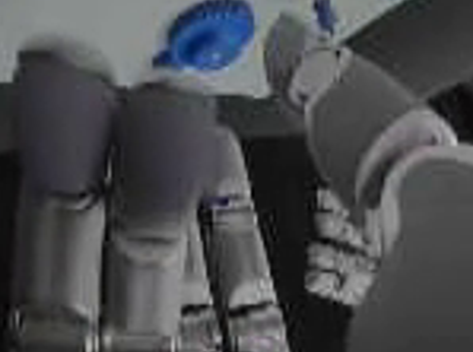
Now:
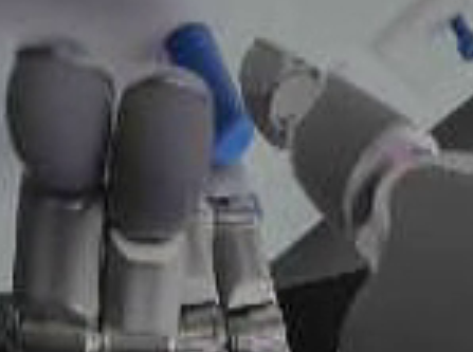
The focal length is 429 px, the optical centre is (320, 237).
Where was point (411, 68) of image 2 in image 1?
out of view
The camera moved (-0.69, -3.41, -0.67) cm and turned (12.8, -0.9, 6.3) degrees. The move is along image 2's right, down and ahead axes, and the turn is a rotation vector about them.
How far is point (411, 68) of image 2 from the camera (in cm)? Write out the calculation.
Match in image 1: out of view, so can't triangulate
Estimated depth ~ 24.8 cm
